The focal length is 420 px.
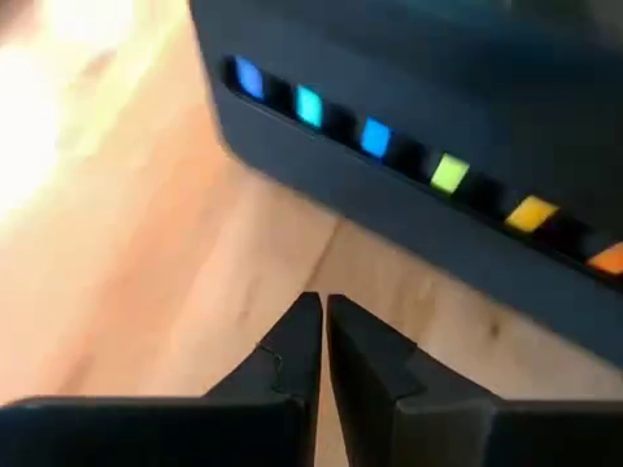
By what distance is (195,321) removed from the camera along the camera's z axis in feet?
0.475

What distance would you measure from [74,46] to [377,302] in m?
0.190

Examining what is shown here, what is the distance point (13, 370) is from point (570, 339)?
18.7 cm

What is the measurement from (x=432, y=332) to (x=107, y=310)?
11.4 centimetres

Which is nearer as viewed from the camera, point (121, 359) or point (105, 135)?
point (121, 359)

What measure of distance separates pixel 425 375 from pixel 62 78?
0.681ft

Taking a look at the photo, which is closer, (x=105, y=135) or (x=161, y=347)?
(x=161, y=347)

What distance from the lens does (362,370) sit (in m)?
0.074

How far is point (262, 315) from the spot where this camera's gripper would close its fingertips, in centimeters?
4.3

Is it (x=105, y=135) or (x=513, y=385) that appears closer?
(x=513, y=385)

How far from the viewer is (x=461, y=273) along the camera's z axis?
147 millimetres

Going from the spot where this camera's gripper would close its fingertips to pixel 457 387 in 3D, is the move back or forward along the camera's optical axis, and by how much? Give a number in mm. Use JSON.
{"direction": "back", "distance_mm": 48}

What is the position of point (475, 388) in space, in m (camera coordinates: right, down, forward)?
(0.024, 0.023, 0.063)

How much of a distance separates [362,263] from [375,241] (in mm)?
10

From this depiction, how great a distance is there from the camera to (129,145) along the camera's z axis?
6.90 inches

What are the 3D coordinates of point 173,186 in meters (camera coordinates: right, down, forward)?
(-0.056, -0.019, 0.168)

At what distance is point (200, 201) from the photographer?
165 mm

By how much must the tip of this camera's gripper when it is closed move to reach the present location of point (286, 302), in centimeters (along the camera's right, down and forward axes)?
(-1.3, 0.5, 3.9)

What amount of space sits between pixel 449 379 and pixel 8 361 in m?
0.145

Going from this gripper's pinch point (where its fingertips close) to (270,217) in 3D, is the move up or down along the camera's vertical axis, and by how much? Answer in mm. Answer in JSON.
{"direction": "up", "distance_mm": 26}

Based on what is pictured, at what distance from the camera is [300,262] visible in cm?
15.5

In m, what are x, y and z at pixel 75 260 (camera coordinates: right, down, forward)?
(-0.089, 0.010, 0.153)

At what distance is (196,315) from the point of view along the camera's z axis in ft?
0.477

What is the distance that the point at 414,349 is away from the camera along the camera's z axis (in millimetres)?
74

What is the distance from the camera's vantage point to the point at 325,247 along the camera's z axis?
15.8cm
